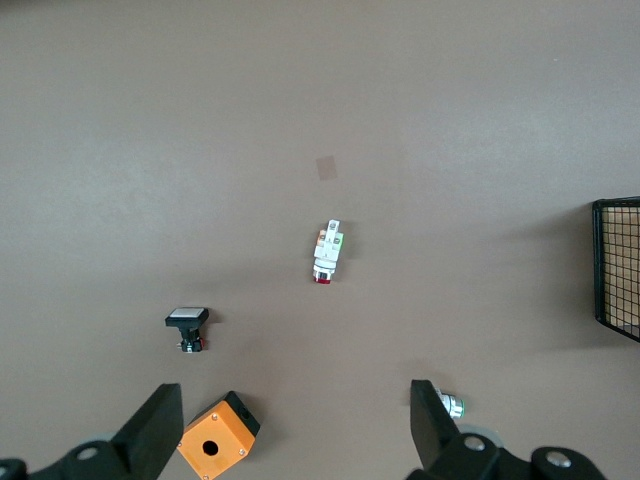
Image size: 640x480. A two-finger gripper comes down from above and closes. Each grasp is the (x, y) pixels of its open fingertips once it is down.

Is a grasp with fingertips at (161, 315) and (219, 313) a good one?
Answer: Yes

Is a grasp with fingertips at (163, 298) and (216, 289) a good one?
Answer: No

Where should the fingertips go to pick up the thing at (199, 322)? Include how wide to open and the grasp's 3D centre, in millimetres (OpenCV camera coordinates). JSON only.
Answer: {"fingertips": [[174, 344], [211, 305]], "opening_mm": 84, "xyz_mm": [-186, 116, 552]}

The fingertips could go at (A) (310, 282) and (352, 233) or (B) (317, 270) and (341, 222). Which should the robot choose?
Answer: A

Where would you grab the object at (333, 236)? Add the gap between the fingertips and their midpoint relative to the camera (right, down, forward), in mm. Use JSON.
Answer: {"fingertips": [[310, 246], [346, 255]], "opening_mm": 50, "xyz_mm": [7, 9, 519]}

